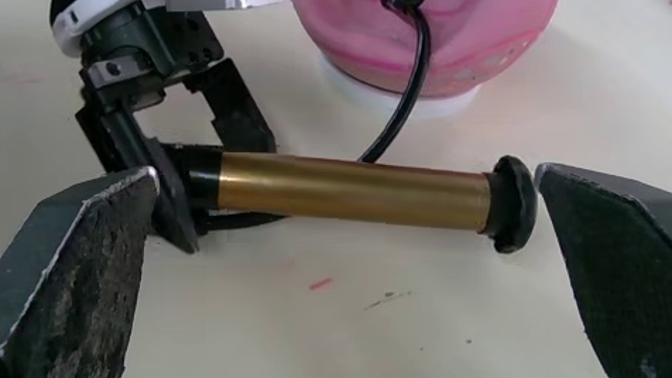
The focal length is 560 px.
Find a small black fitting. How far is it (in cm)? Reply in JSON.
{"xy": [513, 193], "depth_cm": 26.8}
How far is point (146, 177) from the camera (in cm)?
9.4
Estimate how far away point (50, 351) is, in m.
0.062
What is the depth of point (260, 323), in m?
0.245
